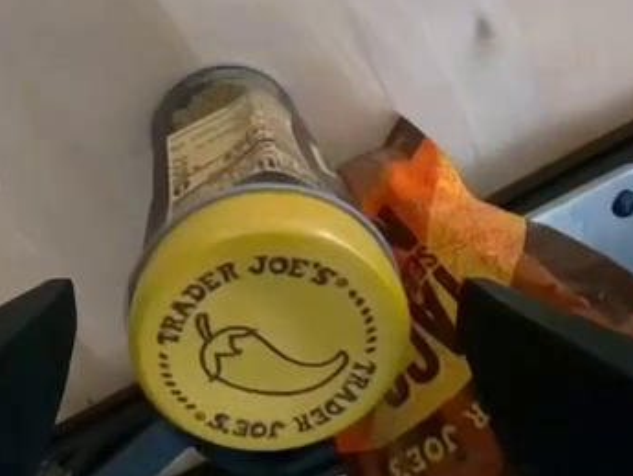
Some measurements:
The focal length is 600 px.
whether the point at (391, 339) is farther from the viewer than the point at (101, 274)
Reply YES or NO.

NO

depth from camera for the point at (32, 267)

20.2 centimeters

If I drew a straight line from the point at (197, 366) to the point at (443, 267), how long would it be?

7.0 centimeters

